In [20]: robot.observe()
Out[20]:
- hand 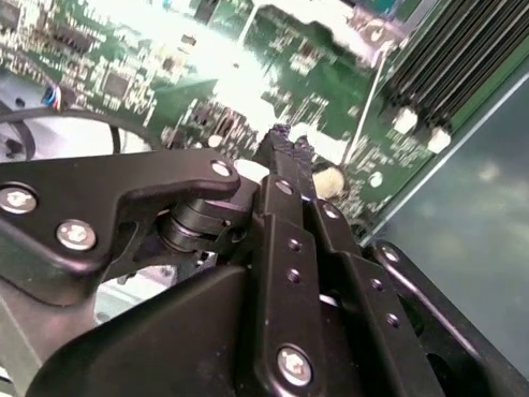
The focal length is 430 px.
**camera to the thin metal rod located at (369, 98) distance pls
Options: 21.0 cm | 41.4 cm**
21.0 cm

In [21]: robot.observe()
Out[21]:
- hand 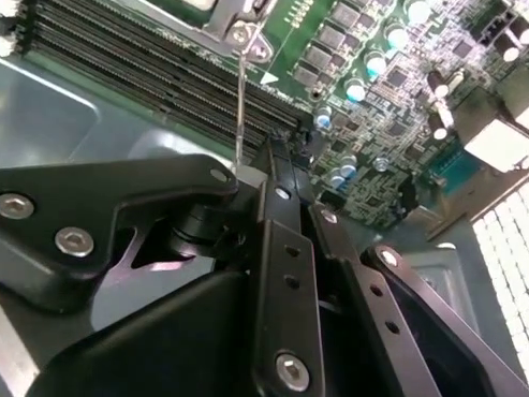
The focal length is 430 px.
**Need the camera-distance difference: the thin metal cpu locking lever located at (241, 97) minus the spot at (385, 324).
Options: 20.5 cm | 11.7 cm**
11.7 cm

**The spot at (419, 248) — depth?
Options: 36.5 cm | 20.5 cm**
20.5 cm

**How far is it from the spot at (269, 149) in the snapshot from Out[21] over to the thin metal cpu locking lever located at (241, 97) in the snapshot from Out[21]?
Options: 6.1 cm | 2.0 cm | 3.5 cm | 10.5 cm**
6.1 cm

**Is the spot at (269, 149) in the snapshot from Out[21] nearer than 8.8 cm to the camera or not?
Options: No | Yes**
No

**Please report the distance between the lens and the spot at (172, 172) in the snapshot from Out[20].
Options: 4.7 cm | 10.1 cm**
10.1 cm

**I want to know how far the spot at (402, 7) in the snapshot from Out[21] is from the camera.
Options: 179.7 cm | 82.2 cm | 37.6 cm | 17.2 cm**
17.2 cm

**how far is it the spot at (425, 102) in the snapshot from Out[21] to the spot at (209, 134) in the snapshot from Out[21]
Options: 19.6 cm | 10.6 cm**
10.6 cm

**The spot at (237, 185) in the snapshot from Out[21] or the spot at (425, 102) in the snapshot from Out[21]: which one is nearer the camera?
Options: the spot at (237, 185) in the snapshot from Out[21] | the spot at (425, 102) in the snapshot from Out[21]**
the spot at (237, 185) in the snapshot from Out[21]

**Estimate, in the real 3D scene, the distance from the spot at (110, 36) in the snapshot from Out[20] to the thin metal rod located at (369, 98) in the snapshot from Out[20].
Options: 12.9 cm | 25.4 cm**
12.9 cm

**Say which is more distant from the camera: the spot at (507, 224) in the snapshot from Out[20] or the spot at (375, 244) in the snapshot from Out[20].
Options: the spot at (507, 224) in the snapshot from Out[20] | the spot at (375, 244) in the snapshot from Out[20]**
the spot at (507, 224) in the snapshot from Out[20]

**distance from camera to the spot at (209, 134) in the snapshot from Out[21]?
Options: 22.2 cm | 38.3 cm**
22.2 cm

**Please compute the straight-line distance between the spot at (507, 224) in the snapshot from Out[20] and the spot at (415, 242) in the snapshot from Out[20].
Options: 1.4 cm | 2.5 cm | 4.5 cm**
4.5 cm

